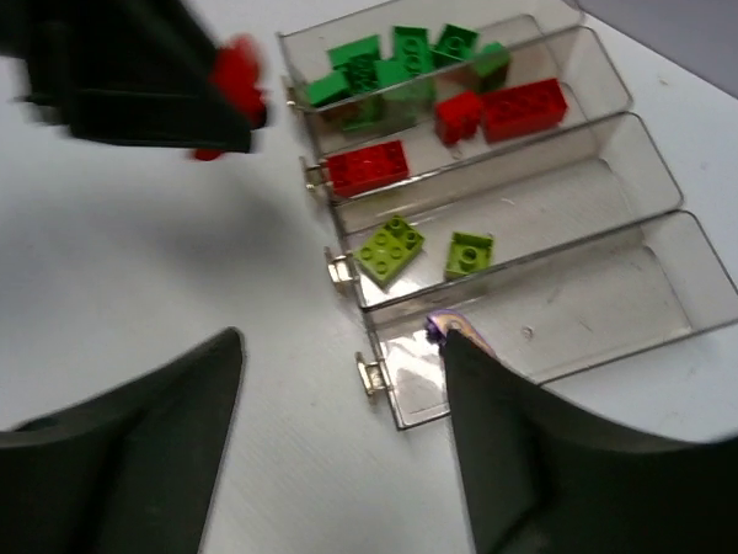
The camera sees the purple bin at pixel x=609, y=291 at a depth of 36.1 centimeters.
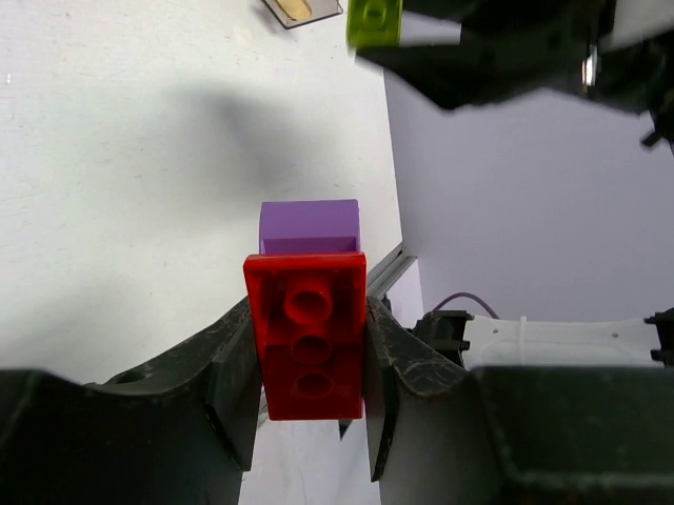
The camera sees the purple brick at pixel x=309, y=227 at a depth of 13.0 centimeters.
